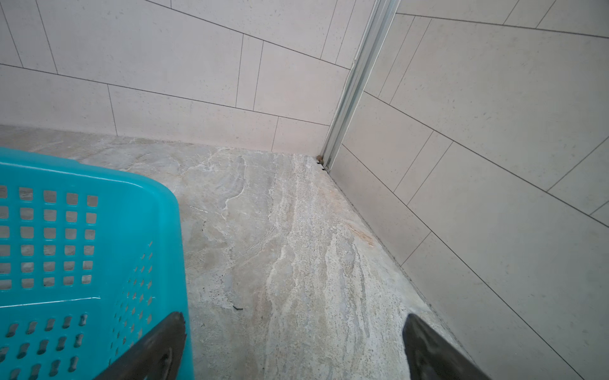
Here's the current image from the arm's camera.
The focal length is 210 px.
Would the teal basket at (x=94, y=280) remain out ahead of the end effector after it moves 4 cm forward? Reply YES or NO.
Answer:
YES.
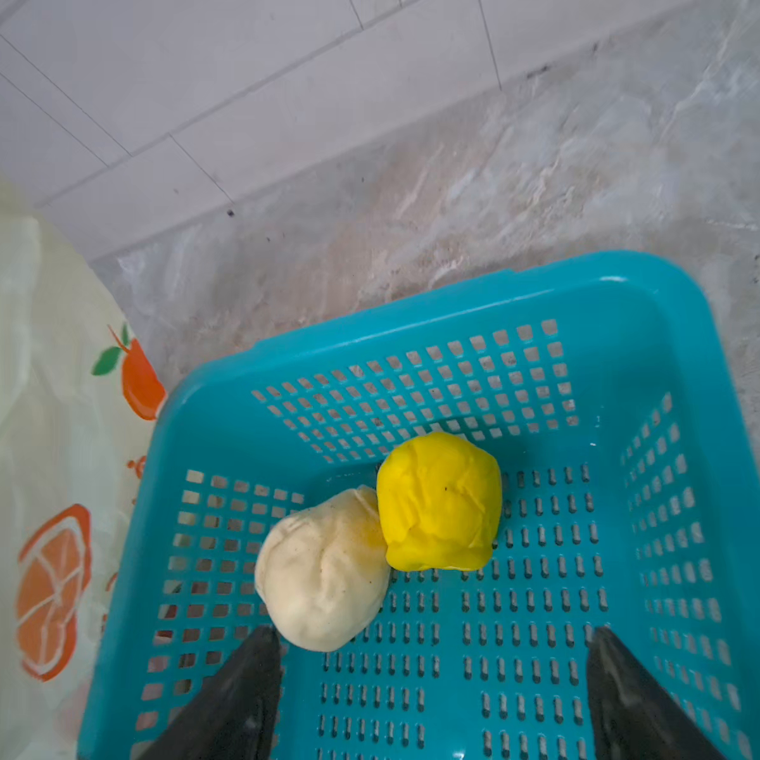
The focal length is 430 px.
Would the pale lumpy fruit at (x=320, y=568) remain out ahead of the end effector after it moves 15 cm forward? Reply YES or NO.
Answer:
NO.
